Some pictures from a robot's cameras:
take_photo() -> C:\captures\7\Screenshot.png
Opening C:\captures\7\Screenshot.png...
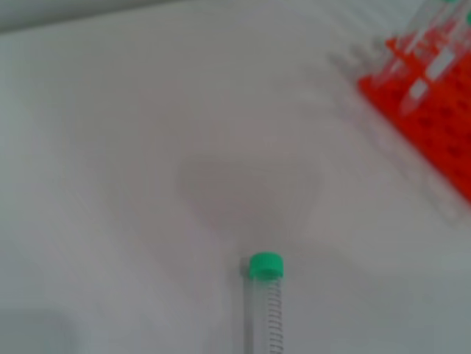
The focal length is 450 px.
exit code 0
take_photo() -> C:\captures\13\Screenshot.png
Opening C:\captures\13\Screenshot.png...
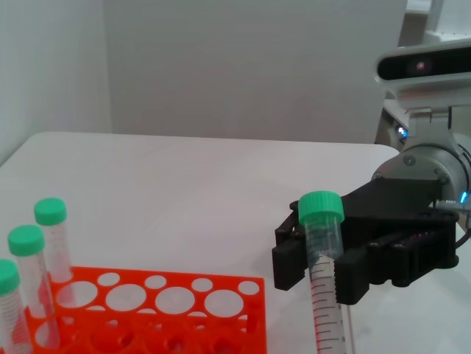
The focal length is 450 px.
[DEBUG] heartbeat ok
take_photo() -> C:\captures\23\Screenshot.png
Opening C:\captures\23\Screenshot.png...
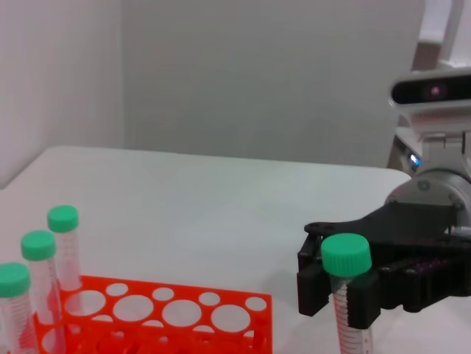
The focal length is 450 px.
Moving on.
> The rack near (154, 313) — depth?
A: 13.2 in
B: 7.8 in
A
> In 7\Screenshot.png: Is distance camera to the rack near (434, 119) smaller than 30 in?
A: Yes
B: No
A
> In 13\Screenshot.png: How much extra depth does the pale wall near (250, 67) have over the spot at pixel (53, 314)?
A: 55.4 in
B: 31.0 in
B
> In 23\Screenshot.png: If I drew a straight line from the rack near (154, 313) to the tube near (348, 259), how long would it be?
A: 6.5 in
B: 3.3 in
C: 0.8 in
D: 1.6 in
A
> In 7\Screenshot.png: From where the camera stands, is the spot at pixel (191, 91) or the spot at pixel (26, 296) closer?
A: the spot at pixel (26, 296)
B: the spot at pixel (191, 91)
A
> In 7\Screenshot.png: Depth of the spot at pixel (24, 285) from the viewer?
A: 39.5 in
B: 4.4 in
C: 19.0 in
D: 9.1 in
D
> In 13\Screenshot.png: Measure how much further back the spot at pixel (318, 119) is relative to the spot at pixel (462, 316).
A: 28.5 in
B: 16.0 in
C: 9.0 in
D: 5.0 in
A
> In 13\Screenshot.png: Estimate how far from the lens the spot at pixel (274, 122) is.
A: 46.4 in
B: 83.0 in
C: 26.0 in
A
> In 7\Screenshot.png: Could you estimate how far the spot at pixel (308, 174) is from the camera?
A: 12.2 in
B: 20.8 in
A
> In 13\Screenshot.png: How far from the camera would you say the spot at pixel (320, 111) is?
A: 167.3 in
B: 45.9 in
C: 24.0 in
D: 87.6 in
B
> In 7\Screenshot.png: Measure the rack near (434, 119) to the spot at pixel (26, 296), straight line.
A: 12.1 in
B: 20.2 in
A
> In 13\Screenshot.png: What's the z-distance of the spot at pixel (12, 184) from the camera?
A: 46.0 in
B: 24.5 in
B
